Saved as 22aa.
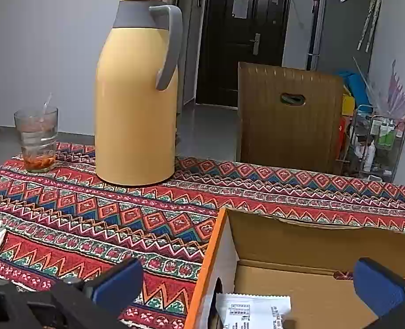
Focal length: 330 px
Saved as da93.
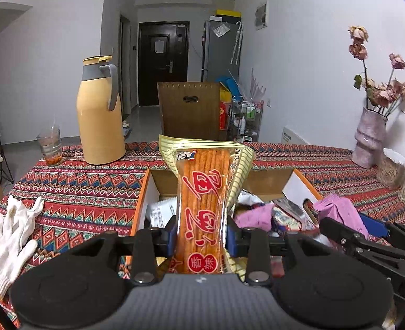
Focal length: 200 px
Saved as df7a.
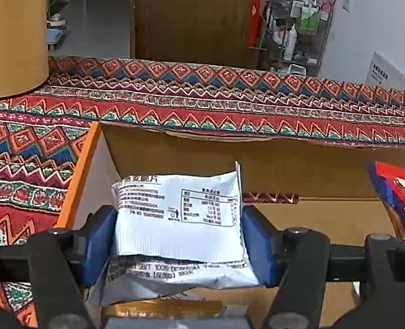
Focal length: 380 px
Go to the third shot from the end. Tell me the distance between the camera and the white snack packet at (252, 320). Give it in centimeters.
Approximately 23.0 centimeters
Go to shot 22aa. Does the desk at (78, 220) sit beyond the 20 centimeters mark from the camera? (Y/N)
Y
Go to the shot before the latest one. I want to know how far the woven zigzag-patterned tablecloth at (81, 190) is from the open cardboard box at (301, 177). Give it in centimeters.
Approximately 50.8 centimeters
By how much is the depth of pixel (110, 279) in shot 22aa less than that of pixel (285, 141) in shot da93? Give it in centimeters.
144.2 centimeters
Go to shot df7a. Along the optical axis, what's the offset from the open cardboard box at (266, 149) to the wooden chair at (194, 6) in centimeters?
Approximately 69.6 centimeters
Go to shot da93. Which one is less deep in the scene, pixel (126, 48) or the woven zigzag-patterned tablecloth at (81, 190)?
The woven zigzag-patterned tablecloth at (81, 190)
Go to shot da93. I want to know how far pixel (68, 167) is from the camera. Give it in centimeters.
Approximately 50.0 centimeters
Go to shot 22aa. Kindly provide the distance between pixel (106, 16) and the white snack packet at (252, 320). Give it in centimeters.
Approximately 278.2 centimeters
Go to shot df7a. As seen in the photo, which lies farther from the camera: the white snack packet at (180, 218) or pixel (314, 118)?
Pixel (314, 118)
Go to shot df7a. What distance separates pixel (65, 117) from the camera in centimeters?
Approximately 42.1 centimeters
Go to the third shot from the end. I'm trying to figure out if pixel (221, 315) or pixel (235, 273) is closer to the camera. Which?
Pixel (221, 315)
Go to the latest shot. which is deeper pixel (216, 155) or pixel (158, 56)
Pixel (158, 56)
